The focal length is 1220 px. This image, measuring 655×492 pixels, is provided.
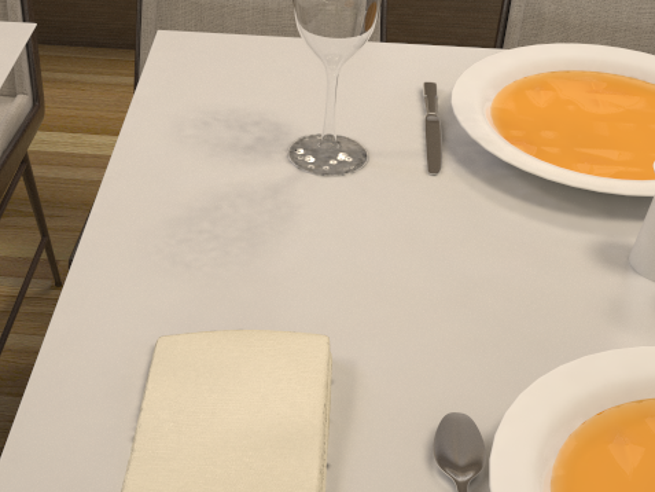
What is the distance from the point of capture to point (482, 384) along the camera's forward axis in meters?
0.98

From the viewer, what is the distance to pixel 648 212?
1.10m

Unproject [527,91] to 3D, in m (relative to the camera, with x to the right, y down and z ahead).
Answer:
(0.22, -0.17, 1.35)

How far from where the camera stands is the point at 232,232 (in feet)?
3.71

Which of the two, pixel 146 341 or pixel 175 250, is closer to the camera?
pixel 146 341

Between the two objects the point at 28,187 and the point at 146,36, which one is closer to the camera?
the point at 146,36

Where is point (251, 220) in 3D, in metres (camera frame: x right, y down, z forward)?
(-0.07, -0.02, 1.15)

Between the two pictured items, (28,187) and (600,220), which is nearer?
(600,220)

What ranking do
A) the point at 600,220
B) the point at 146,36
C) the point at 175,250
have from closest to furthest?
the point at 175,250
the point at 600,220
the point at 146,36

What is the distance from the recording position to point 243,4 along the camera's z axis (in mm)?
1830

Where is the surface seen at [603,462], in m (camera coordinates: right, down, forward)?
(0.19, 0.15, 0.90)

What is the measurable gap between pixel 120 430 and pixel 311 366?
0.15 meters

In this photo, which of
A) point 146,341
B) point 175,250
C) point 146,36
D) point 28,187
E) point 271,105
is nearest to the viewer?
point 146,341

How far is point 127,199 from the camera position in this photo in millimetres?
1167

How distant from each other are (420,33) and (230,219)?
6.48 feet

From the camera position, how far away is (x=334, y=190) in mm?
1200

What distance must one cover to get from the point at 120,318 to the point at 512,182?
0.43m

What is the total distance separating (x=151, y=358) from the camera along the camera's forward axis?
38.8 inches

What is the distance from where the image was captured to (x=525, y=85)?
1.36 meters

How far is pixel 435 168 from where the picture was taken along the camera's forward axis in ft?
4.06

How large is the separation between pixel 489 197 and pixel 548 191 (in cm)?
6

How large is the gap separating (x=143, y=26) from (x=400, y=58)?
22.3 inches

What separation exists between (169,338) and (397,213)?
0.29 meters
